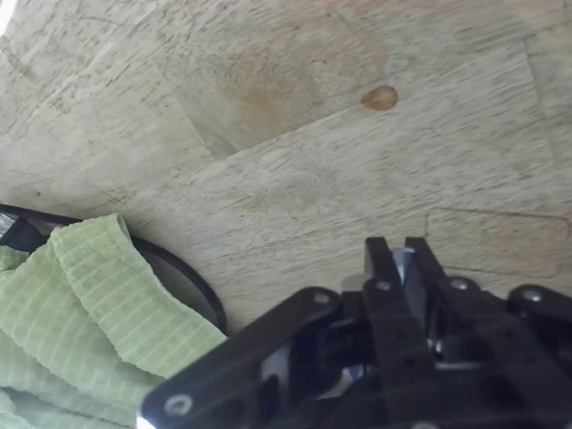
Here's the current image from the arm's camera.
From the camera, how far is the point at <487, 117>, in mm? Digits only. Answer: 195
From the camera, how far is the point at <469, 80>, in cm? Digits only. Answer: 19.0
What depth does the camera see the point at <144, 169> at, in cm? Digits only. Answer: 28.6
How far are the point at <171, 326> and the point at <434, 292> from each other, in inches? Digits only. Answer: 9.6
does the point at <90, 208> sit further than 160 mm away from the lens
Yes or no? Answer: Yes.
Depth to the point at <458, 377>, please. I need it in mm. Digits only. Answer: 90
